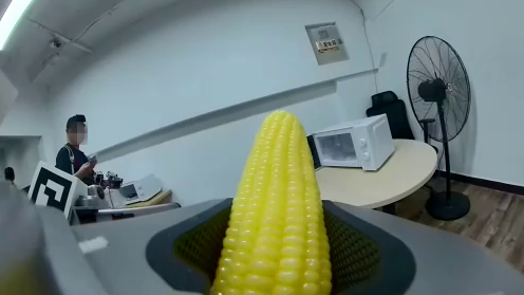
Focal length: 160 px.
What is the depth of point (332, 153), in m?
1.176
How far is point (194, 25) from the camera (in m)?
1.668
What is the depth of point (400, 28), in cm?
139.1
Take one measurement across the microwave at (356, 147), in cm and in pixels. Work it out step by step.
True span ≈ 49.6 cm
Edges: (319, 158), (392, 138)
Span in pixels = √((392 − 319)² + (158 − 138)²) = 76 px
